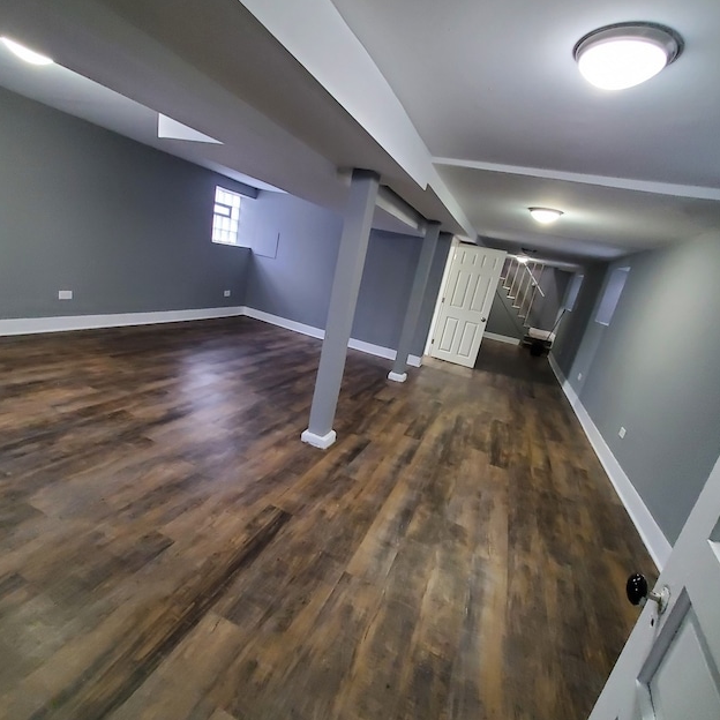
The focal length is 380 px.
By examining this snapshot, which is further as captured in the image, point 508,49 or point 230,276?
point 230,276

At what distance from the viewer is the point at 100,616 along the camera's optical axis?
1460mm

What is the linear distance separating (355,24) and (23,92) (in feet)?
12.7

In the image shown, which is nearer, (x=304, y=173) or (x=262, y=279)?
(x=304, y=173)

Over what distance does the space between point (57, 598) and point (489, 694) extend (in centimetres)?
175

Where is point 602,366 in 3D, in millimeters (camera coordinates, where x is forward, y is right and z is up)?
(4924, 3171, -82)

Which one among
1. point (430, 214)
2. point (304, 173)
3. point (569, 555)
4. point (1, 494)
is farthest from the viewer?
point (430, 214)

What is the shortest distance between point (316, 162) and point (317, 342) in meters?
3.99

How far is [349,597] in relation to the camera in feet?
5.84

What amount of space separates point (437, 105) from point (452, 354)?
560 centimetres

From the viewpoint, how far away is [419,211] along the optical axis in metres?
4.33

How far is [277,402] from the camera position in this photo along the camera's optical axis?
3.80 m

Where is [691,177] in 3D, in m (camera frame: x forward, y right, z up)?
(2.16, 1.91, 1.05)

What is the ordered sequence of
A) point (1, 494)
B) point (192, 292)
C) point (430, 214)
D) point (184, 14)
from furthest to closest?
point (192, 292) → point (430, 214) → point (1, 494) → point (184, 14)

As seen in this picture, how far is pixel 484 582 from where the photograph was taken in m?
2.05

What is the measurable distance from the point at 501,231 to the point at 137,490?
18.1 ft

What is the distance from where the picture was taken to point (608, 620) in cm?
195

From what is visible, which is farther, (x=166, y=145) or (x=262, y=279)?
(x=262, y=279)

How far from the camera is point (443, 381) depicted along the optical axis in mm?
5874

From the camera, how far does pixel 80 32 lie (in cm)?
153

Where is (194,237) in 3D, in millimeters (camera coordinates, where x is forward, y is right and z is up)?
(5830, -2589, 1920)

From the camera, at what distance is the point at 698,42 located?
1135 millimetres

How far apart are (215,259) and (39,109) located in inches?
113
